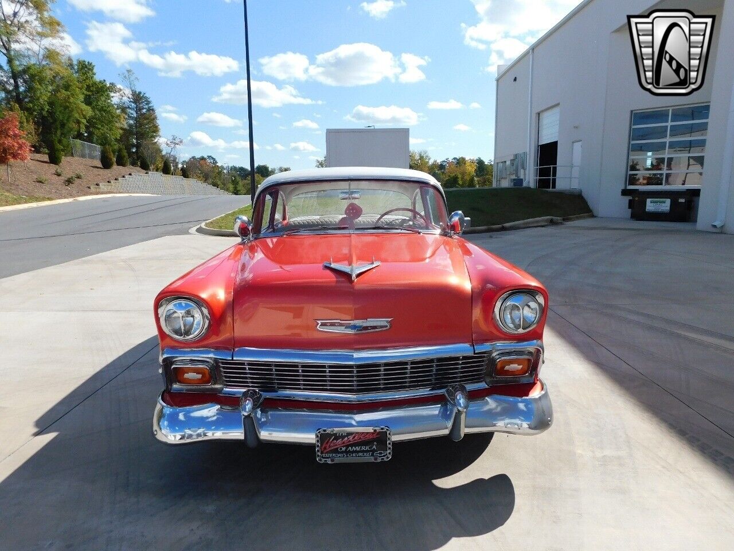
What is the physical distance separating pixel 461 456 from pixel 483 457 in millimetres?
118

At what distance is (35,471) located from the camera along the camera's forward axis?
2672 mm

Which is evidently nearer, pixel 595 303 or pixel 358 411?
pixel 358 411

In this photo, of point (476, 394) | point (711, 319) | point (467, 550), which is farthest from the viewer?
point (711, 319)

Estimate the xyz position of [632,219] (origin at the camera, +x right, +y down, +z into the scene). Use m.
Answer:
(8.42, -1.77, 16.02)

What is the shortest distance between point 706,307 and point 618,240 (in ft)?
19.9

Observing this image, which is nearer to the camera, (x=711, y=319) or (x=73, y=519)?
(x=73, y=519)

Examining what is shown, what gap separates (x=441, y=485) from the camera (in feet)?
8.30

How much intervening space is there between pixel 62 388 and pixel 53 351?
934mm

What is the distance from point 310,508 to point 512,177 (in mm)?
27446

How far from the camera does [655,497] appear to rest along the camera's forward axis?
2.41 meters

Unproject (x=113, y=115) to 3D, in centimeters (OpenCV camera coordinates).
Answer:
(-2679, -1690, 5341)

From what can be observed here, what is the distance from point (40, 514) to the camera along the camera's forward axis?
2324 millimetres

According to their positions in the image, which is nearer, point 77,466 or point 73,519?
point 73,519

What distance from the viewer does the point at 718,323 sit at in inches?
199

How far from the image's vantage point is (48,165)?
3356 centimetres

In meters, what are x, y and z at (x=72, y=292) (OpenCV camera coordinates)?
(-3.85, 0.22, 6.59)

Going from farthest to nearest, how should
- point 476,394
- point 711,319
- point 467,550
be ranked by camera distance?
point 711,319, point 476,394, point 467,550

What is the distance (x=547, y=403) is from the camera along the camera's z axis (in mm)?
2484

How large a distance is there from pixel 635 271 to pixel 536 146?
59.7 feet

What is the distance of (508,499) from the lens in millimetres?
2414

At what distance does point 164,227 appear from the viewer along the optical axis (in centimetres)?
1494

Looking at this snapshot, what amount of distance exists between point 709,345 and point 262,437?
4.14 m
